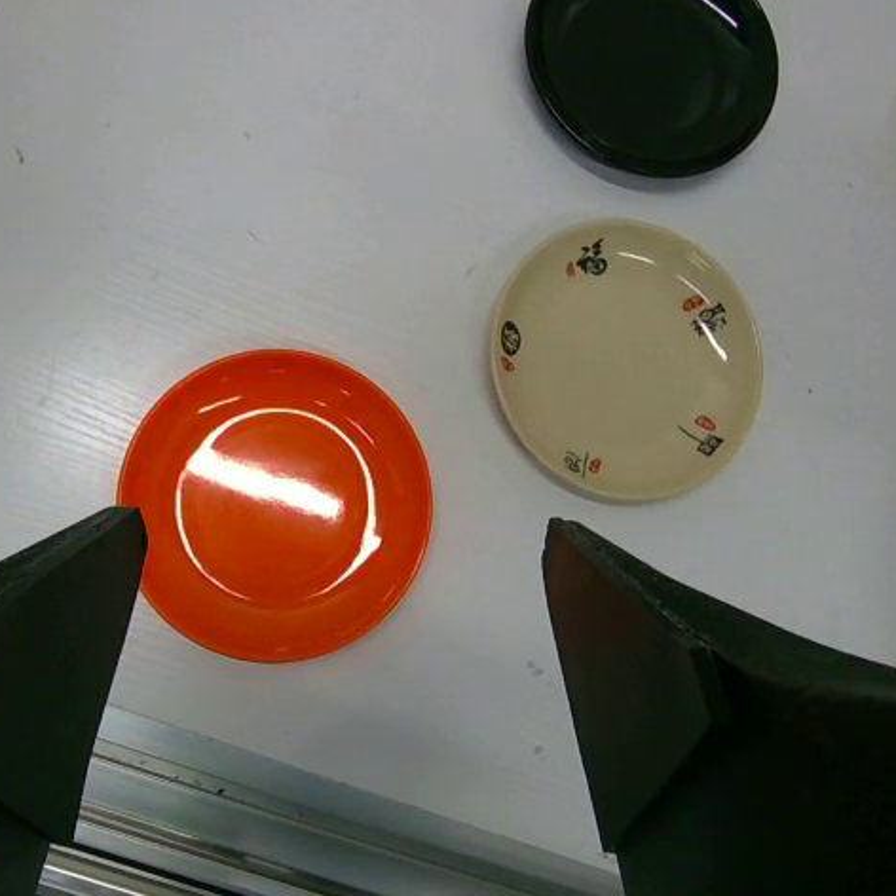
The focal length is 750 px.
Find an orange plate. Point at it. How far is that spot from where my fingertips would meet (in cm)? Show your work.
Where the fingertips would meet: pixel (337, 531), depth ≈ 14.9 cm
Orange plate: pixel (278, 479), depth ≈ 37.0 cm
Forward = object depth - fingertip depth = 37.0 - 14.9 = 22.1 cm
Right of the fingertips ≈ -3.9 cm
Down from the fingertips ≈ -0.1 cm
Total distance = √(forward² + right² + down²) = √(22.1² + (-3.9)² + (-0.1)²) = 22.4 cm
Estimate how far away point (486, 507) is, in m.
0.385
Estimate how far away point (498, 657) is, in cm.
37.6
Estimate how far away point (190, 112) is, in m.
0.395
